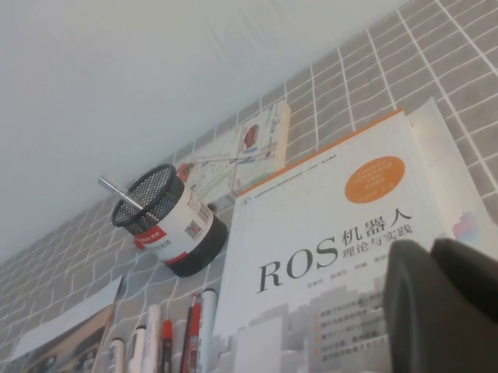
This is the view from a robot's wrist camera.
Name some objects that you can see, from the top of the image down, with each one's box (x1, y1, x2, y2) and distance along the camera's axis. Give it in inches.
- white ROS book: [209, 100, 498, 373]; 13.2 in
- black mesh pen holder: [112, 164, 227, 277]; 19.9 in
- magazine: [5, 277, 121, 373]; 23.0 in
- marker pen: [196, 288, 217, 373]; 17.6 in
- red pen: [188, 295, 201, 373]; 16.3 in
- marker pen: [142, 305, 162, 373]; 17.3 in
- red pen: [161, 319, 172, 373]; 18.1 in
- marker pen: [128, 326, 146, 373]; 18.7 in
- marker pen: [107, 338, 124, 373]; 19.5 in

